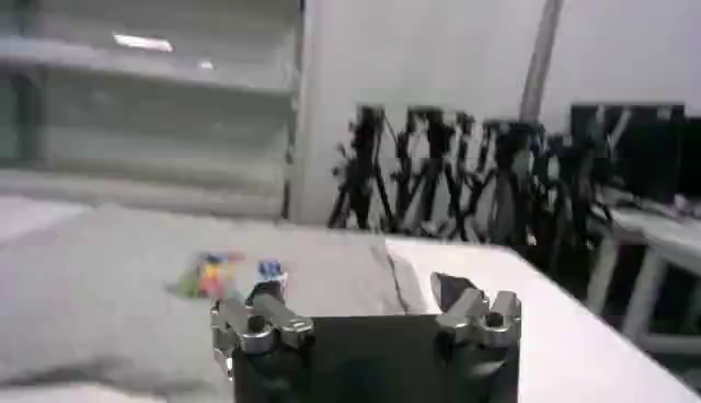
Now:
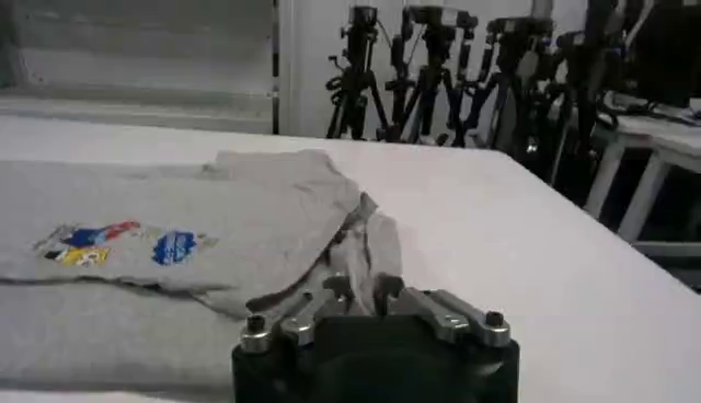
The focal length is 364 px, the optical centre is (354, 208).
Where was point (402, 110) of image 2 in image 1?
[405, 197]
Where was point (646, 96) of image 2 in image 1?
[633, 191]
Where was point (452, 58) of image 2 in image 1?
[452, 153]
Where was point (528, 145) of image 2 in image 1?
[526, 234]
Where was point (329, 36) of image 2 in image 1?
[335, 127]
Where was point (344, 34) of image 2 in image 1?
[352, 128]
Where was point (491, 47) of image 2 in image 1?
[487, 144]
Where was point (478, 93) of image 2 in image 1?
[476, 185]
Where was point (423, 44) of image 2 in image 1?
[425, 139]
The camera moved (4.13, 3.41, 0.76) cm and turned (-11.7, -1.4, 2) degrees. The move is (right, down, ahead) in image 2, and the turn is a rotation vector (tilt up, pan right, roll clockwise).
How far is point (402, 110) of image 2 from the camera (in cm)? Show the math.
In image 1: (405, 197)
Lens distortion: small
Without the rotation = (405, 197) rotated by (11.7, 1.4, -2) degrees = (414, 119)
Parallax in x = 414 - 402 = 12 px
Pixels from centre = 414 - 354 = 60 px
Depth = (focal length × move right - pixels from centre × move ahead) / parallax = (364 × 4.13 - 60 × 0.76) / 12 = (1503.32 - 45.6) / 12 = 1457.72 / 12 = 121.5 cm
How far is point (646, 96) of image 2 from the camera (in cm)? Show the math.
In image 1: (633, 191)
Lens distortion: small
Without the rotation = (633, 191) rotated by (11.7, 1.4, -2) degrees = (655, 103)
Parallax in x = 655 - 646 = 9 px, too small to triangulate
Estimated depth ≈ 132.9 cm
